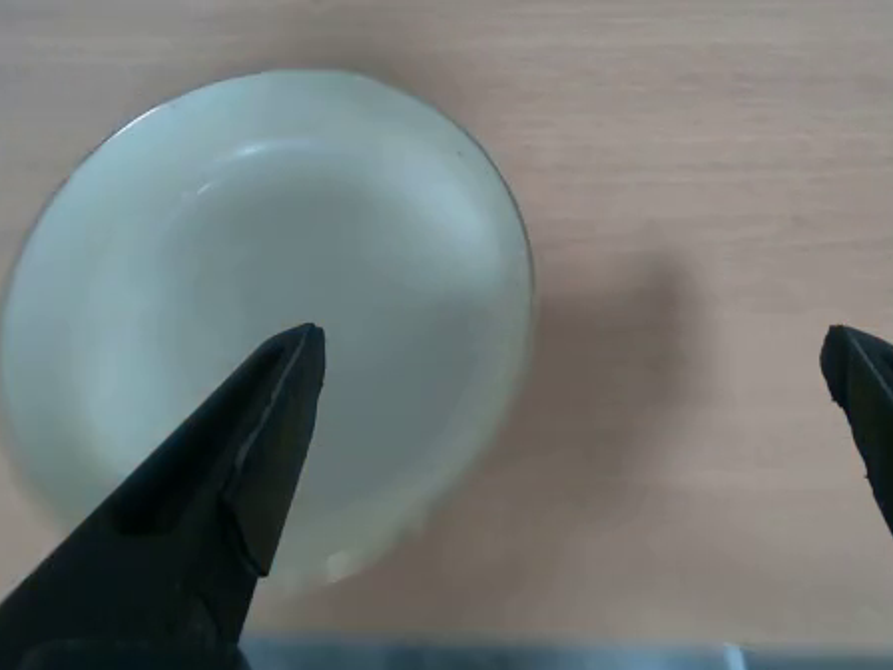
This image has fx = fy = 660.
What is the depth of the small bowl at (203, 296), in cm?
17.8
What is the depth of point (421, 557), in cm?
16.3
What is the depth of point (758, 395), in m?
0.17
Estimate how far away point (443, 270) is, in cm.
18.8
